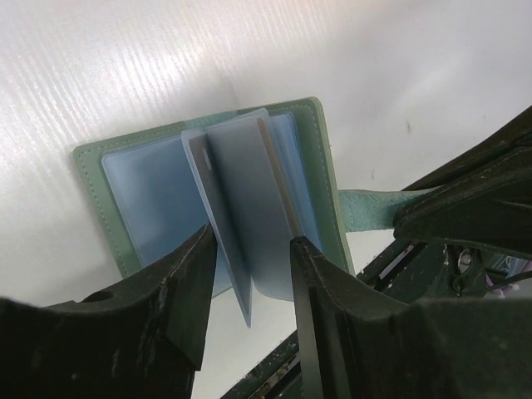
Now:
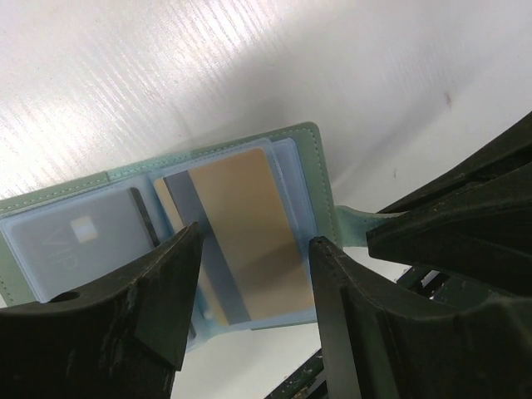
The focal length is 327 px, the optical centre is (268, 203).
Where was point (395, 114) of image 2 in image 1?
[376, 129]
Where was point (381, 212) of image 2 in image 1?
moved
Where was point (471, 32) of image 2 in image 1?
[423, 83]
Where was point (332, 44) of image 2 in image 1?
[341, 68]
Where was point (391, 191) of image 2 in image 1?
[370, 188]
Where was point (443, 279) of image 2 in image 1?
[398, 271]
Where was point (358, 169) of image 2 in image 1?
[349, 165]
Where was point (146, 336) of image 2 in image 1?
on the gripper
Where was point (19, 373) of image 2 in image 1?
on the gripper
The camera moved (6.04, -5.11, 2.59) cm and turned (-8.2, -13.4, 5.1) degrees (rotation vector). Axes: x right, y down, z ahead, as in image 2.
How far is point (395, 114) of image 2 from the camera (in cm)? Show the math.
Match in image 1: (376, 129)
Lens distortion: small
Corrected for the turn = (376, 129) rotated by (8.2, 13.4, -5.1) degrees = (467, 51)
Disparity in x = 467 - 395 = 72 px
Pixels from centre = 467 - 268 = 199 px
Depth = (focal length * move right - pixels from centre * move ahead) / disparity = (327 * 6.04 - 199 * 2.59) / 72 = (1975.08 - 515.41) / 72 = 1459.67 / 72 = 20.3 cm
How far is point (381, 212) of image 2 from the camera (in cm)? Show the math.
Match in image 1: it moved, so can't triangulate
Depth ~ 13.8 cm
